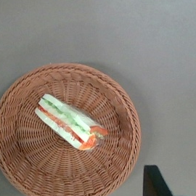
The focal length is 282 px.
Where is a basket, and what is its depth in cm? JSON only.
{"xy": [11, 152], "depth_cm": 57.6}
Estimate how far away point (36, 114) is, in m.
0.551
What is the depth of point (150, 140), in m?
0.613
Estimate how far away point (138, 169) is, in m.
0.621
